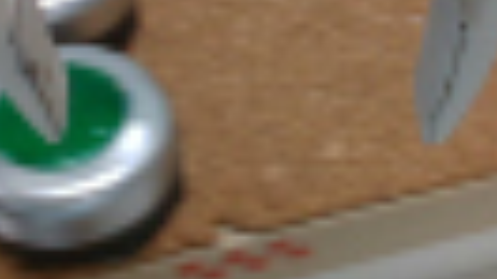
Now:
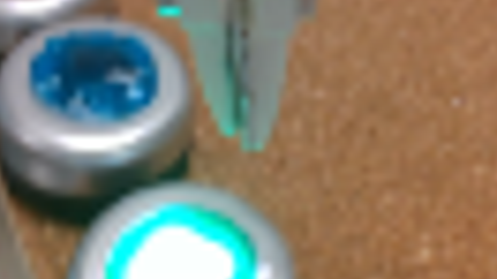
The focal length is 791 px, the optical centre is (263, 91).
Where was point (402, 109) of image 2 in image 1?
[356, 19]
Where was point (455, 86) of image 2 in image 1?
[418, 6]
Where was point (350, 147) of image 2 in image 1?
[291, 47]
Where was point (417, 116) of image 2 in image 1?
[369, 27]
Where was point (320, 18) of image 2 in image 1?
out of view
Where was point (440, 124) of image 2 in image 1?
[390, 37]
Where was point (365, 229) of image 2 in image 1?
[282, 121]
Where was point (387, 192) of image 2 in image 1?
[315, 91]
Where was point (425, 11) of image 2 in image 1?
out of view
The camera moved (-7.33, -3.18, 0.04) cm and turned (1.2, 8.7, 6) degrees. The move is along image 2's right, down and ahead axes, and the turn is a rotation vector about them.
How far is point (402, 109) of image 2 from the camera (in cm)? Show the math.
In image 1: (356, 19)
Lens distortion: small
Without the rotation = (356, 19) rotated by (-1.2, -8.7, -6) degrees = (229, 33)
Shift in x = 229 - 402 = -173 px
Pixels from centre = 229 - 263 = -34 px
Depth = (focal length * move right - pixels from centre * move ahead) / shift = (791 * (-7.33) - (-34) * 0.04) / (-173) = (-5798.03 - (-1.36)) / (-173) = -5796.67 / (-173) = 33.5 cm
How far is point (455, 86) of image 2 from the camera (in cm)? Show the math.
In image 1: (418, 6)
Lens distortion: small
Without the rotation = (418, 6) rotated by (-1.2, -8.7, -6) degrees = (287, 15)
Shift in x = 287 - 455 = -168 px
Pixels from centre = 287 - 263 = 24 px
Depth = (focal length * move right - pixels from centre * move ahead) / shift = (791 * (-7.33) - 24 * 0.04) / (-168) = (-5798.03 - 0.96) / (-168) = -5798.99 / (-168) = 34.5 cm
